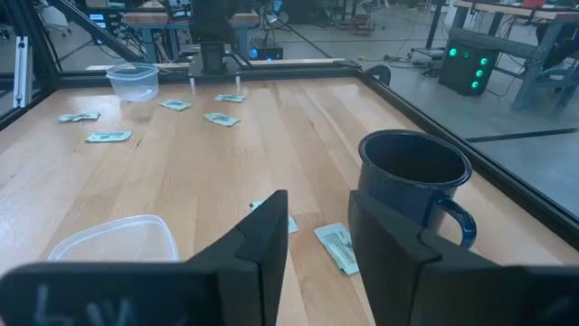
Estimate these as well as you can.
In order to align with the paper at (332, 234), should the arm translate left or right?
Right.
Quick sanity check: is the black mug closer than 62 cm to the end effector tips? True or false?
True.
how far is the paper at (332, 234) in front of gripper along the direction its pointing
Something like 17.0 cm.
